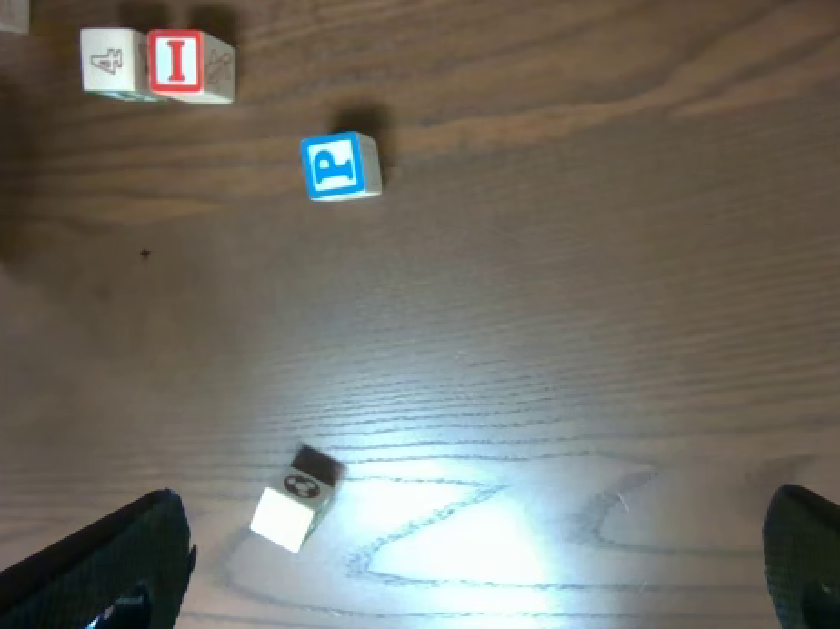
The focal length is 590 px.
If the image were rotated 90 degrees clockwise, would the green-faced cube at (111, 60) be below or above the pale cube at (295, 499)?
Above.
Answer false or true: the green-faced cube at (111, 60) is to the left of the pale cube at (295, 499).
True.
